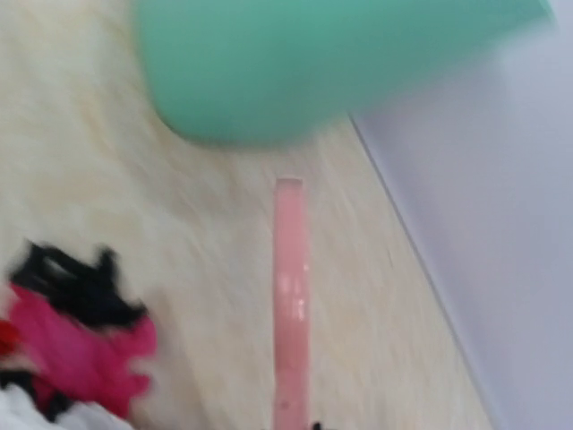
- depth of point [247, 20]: 26 cm
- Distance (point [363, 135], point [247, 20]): 35 cm
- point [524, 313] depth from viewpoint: 53 cm
